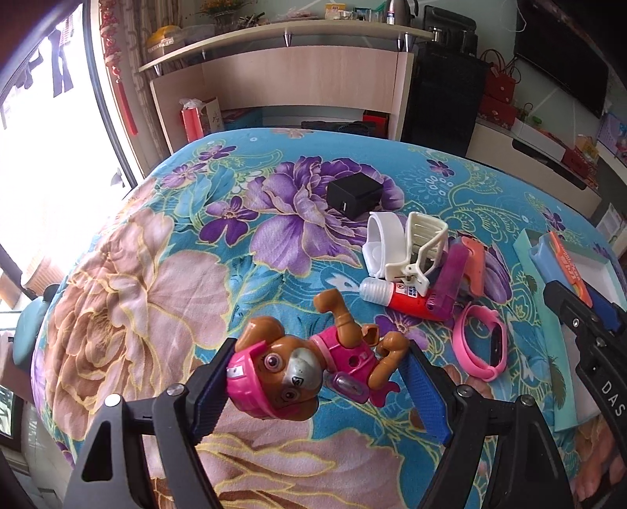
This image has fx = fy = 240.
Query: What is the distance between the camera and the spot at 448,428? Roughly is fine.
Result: About 6 cm.
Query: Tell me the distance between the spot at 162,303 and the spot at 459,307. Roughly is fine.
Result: Around 26 cm.
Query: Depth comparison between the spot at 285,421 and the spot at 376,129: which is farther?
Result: Farther: the spot at 376,129
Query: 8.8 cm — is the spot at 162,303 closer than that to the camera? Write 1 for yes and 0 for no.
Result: 0
